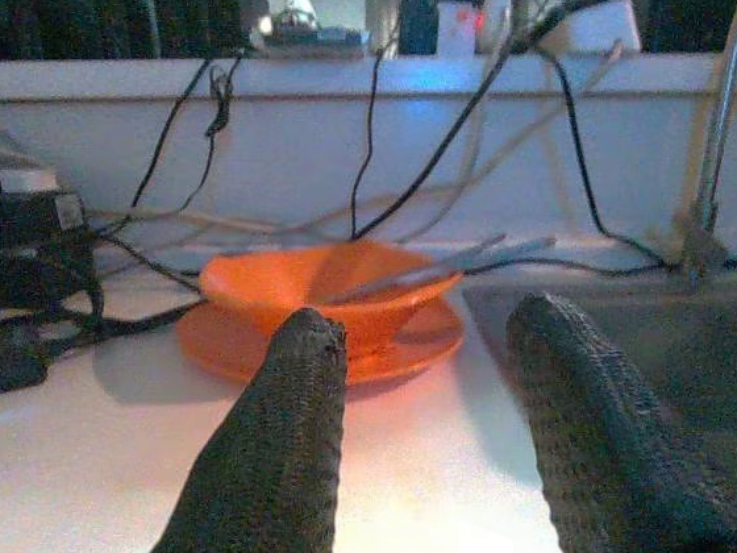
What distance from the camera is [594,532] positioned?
0.214 feet

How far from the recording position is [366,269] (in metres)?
0.492

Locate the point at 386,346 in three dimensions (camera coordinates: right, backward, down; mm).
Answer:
(14, -419, 56)

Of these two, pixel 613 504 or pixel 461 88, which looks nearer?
pixel 613 504

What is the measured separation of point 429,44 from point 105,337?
0.465 meters

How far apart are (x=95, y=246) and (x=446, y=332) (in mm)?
422

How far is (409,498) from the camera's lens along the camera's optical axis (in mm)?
257

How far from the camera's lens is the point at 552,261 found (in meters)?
0.619

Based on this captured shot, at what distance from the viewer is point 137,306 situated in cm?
53.4

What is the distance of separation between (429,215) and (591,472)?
55.7 cm

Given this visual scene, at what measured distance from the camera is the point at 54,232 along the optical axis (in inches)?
21.77

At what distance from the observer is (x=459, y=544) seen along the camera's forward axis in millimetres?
228

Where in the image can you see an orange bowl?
[328,291]

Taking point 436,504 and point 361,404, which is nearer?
point 436,504

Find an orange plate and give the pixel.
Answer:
(230, 349)

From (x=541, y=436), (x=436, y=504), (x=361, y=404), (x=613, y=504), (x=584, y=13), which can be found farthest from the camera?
(x=584, y=13)

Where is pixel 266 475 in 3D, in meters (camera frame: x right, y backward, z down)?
(-0.012, -0.063, 0.024)

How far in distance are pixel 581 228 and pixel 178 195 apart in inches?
18.23

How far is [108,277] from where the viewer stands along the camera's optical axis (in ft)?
2.001
